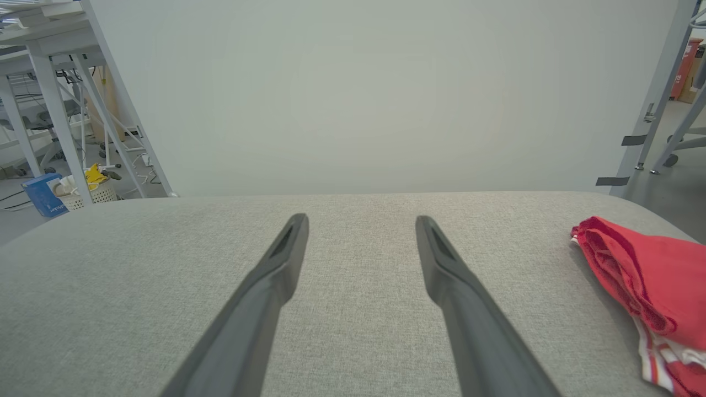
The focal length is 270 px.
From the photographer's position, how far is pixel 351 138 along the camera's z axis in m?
0.633

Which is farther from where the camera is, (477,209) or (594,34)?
(594,34)

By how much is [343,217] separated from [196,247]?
198mm

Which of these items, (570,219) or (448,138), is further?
(448,138)

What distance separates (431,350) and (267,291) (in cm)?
18.3

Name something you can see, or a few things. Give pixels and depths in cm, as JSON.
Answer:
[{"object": "garment", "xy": [646, 281], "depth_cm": 18.9}]

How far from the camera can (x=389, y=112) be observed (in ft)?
1.920

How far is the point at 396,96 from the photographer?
566 millimetres

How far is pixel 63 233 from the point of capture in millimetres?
436

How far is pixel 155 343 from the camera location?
23.4 centimetres

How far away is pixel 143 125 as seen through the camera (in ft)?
2.421

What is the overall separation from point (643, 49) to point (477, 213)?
453 millimetres

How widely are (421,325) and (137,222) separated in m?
0.466

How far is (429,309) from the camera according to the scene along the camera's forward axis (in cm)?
23.8

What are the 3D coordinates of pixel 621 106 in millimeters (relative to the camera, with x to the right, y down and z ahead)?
(523, -178, 494)

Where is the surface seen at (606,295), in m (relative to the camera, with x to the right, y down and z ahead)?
(0.232, 0.088, 0.234)

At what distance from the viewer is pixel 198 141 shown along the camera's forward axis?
2.392ft

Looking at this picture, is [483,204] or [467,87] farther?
[467,87]
